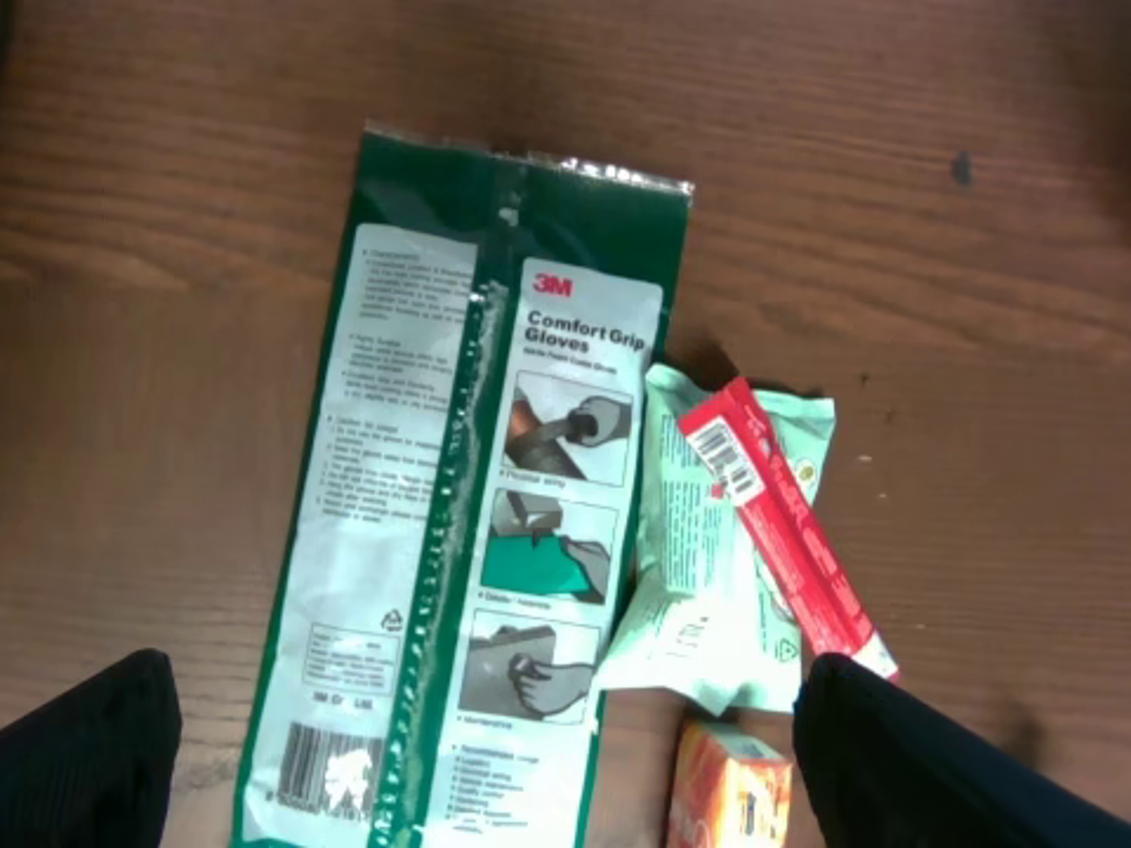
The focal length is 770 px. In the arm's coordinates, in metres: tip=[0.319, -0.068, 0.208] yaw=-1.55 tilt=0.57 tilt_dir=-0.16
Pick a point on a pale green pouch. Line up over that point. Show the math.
Pale green pouch: pixel (708, 634)
Where the gripper would land: (418, 566)
Error right in the picture ≈ 0.108 m
Error up in the picture ≈ -0.024 m
Picture right, in the arm's axes = (cos(yaw), sin(yaw)) = (cos(-1.55), sin(-1.55)) = (0.021, -1.000)
Picture up, in the arm's axes = (-sin(yaw), cos(yaw)) = (1.000, 0.021)
Move = error right · picture right + error up · picture up = 0.108 · (0.021, -1.000) + (-0.024) · (1.000, 0.021) = (-0.022, -0.109) m
Goal = tip + move = (0.319, -0.068) + (-0.022, -0.109) = (0.297, -0.177) m
Length of the move = √((-0.022)² + (-0.109)²) = 0.111 m
Lined up before moving (within 0.02 m)? 0.111 ≥ 0.02, so no
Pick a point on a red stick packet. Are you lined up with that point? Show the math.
Red stick packet: pixel (729, 434)
Where the gripper would land: (418, 566)
Error right in the picture ≈ 0.114 m
Error up in the picture ≈ 0.051 m
Picture right, in the arm's axes = (cos(yaw), sin(yaw)) = (cos(-1.55), sin(-1.55)) = (0.021, -1.000)
Picture up, in the arm's axes = (-sin(yaw), cos(yaw)) = (1.000, 0.021)
Move = error right · picture right + error up · picture up = 0.114 · (0.021, -1.000) + 0.051 · (1.000, 0.021) = (0.053, -0.113) m
Goal = tip + move = (0.319, -0.068) + (0.053, -0.113) = (0.372, -0.181) m
Length of the move = √(0.053² + (-0.113)²) = 0.125 m
Lined up (within 0.02 m)? 0.125 ≥ 0.02, so no
